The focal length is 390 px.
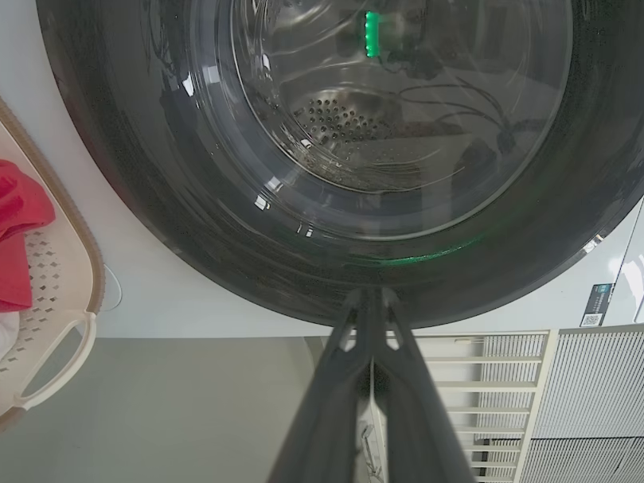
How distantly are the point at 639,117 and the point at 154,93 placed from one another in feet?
1.215

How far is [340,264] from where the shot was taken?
1.275 ft

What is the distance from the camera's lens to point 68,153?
396 millimetres

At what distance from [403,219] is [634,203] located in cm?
19.6

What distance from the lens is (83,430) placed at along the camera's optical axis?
597 millimetres

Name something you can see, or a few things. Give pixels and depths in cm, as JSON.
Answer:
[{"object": "basket", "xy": [60, 268], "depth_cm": 43.7}]

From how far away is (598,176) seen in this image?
28.9cm

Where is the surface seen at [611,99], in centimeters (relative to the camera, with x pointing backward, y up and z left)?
(-26.2, 10.6, -21.5)

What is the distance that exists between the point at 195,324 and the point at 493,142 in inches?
15.90

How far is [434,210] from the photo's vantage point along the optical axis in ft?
1.188

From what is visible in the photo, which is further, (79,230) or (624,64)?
(79,230)

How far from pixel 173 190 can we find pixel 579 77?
0.343m

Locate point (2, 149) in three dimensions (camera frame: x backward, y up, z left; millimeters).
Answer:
(-374, 84, 287)

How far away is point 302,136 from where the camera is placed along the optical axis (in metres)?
0.374

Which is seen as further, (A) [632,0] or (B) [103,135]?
(B) [103,135]

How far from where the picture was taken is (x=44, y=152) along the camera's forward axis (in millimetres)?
397

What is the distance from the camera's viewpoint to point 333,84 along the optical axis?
1.139 ft

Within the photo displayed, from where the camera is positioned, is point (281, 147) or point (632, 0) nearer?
point (632, 0)
